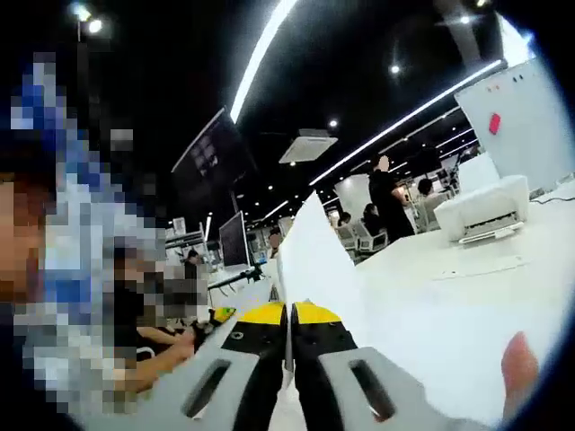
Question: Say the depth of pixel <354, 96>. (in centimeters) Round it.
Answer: 257 centimeters

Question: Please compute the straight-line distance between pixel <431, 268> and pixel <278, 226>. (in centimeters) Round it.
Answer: 491 centimeters

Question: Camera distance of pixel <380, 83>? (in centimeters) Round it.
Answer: 225 centimeters

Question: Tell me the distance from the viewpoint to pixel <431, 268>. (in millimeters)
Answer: 415 millimeters

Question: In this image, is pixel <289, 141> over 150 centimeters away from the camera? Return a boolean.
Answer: True

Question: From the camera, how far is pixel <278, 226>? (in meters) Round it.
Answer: 5.28 meters

